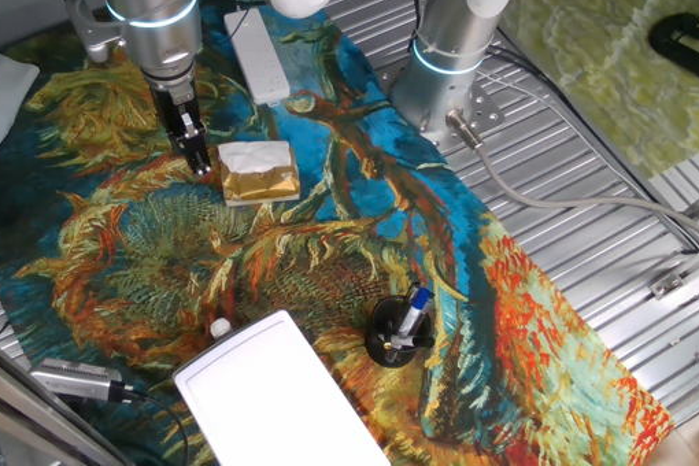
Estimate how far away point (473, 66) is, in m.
1.078
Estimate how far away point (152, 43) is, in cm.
70.3
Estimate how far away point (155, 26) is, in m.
0.682
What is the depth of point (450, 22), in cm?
99.0
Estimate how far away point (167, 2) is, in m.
0.659
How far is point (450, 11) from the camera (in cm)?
97.7
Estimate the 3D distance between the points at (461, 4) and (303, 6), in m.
0.412
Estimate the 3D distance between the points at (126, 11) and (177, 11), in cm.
5.3
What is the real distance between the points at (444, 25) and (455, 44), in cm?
3.9
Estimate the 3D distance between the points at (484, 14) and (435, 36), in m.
0.090
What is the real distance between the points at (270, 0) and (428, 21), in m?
0.467
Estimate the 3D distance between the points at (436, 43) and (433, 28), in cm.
2.7
